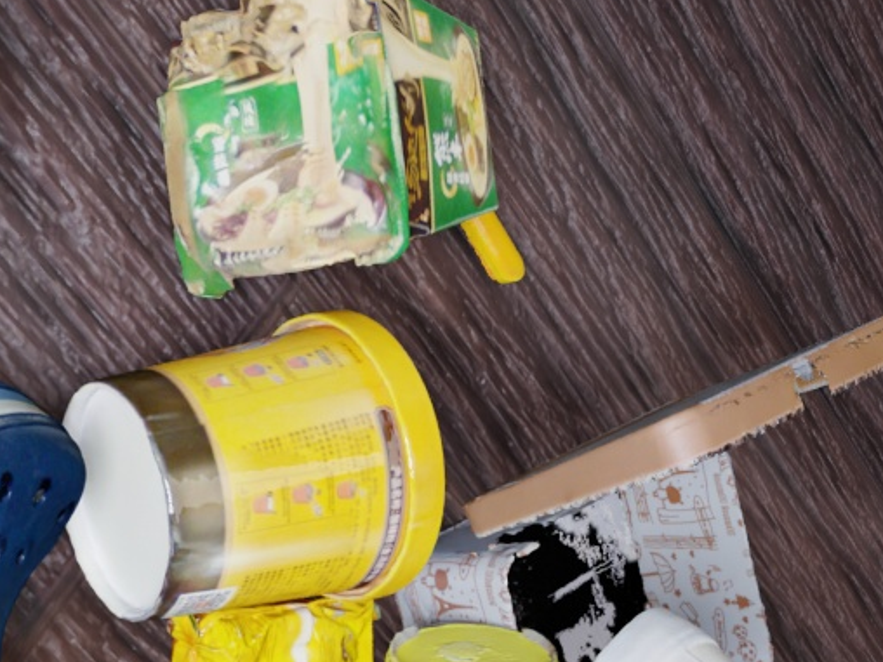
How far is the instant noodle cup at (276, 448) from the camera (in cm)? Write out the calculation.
Edges: (65, 427), (440, 429)
Real size ≈ 14.7 cm
Apparent size = √((440 − 65)² + (429 − 427)²) = 375 px
Focal length ≈ 1590 px
Depth = focal length × real size ÷ apparent size = 1590 × 14.7 ÷ 375 = 62.3 cm
